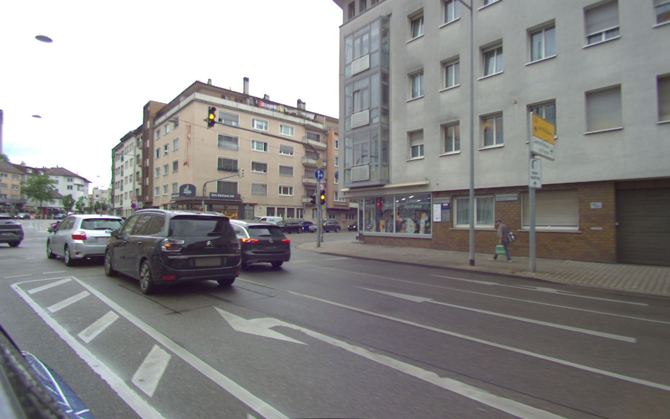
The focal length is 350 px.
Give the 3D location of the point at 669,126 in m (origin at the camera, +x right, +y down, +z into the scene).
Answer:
(10.23, -2.38, 10.47)

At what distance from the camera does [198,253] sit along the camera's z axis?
21.1 feet

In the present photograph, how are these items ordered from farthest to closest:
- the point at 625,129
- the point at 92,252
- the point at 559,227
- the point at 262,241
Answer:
the point at 559,227 > the point at 625,129 > the point at 92,252 > the point at 262,241

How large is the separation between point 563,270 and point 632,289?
7.08 ft

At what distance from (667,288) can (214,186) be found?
1605 inches

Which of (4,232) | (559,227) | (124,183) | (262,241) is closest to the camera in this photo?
(262,241)

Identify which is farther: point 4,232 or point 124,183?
point 124,183

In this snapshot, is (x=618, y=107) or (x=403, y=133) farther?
(x=403, y=133)

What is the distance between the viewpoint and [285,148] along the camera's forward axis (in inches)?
1948

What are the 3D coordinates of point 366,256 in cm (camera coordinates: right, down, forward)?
(153, 198, 1462)

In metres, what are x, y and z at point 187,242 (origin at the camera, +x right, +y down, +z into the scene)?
(-2.57, 0.61, 6.30)

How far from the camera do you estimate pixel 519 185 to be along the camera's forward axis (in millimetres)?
13797

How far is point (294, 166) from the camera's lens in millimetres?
50211

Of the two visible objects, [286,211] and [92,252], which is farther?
[286,211]

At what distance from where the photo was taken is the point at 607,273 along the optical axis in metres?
10.0

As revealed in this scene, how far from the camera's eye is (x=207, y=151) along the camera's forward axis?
137 ft

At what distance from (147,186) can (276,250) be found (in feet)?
174

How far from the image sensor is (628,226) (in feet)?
37.9

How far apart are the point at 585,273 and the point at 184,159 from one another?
139ft

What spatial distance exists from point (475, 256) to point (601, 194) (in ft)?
15.1

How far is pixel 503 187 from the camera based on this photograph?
46.7 feet

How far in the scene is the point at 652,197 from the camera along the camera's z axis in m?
11.1

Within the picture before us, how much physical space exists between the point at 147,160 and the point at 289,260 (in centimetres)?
5412
